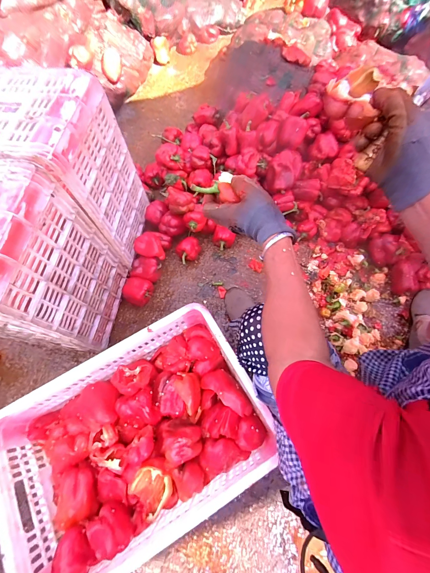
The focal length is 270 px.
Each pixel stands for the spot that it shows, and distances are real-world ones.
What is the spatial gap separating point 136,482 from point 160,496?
6.3cm

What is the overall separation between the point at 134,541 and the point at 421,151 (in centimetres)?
79.6

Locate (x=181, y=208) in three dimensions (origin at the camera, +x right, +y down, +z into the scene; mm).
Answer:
(-115, -270, 925)

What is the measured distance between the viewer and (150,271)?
0.92 meters

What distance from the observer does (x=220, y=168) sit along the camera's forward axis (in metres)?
1.03

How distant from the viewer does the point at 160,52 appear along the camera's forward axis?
1.53m

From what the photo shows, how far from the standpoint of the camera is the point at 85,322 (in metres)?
0.73

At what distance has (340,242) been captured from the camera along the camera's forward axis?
0.96 metres

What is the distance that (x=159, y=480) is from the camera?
1.795 ft

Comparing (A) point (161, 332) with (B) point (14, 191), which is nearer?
(B) point (14, 191)

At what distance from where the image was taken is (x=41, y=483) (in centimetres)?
59.1

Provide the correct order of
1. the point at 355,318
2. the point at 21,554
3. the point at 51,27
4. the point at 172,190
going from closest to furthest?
the point at 21,554
the point at 355,318
the point at 172,190
the point at 51,27

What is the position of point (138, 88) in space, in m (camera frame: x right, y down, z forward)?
(-0.405, -1.051, 1.414)

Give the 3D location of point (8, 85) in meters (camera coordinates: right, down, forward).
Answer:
(-0.489, -0.475, 0.630)

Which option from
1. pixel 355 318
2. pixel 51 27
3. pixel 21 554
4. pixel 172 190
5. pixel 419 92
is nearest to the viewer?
pixel 419 92

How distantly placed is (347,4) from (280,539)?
2147 millimetres

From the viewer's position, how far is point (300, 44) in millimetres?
1130

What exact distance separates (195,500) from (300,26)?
1.79 m

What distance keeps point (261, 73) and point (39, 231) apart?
1.07 m

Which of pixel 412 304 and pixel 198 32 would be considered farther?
pixel 198 32

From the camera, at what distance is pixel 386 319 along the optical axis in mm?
870

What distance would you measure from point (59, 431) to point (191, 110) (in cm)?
146.0

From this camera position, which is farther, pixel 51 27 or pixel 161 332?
pixel 51 27
